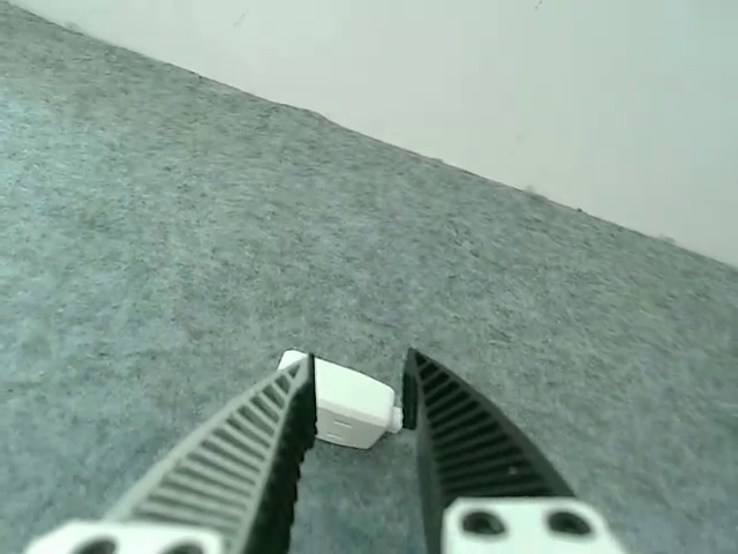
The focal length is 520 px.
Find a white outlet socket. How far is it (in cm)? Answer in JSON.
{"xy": [343, 406], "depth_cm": 20.5}
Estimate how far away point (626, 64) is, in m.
0.354
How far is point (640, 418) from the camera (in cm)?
28.5
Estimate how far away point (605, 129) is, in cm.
38.6
